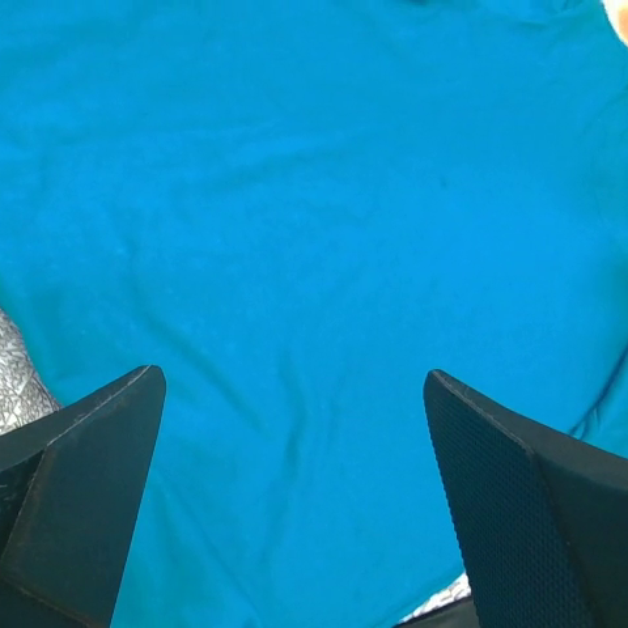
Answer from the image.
Operator: What's the horizontal offset of the fabric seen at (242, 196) from the tool tip in this view?
Robot: Roughly 3.2 centimeters left.
Operator: How far must you still advance to be level with the fabric?
Robot: Still 17.8 centimeters.
